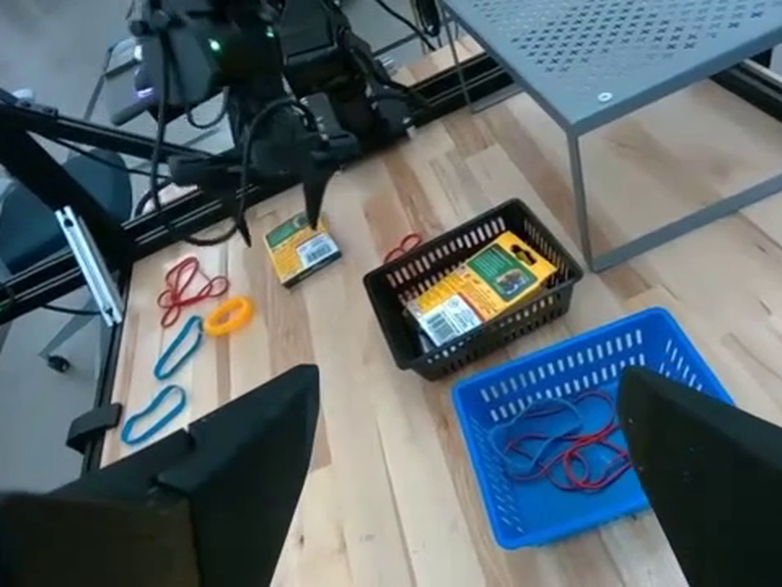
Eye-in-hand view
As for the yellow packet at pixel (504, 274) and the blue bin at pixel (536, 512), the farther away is the yellow packet.
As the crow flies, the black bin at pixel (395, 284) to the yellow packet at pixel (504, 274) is 3.8 in.
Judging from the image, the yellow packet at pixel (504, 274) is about 4.7 in long.
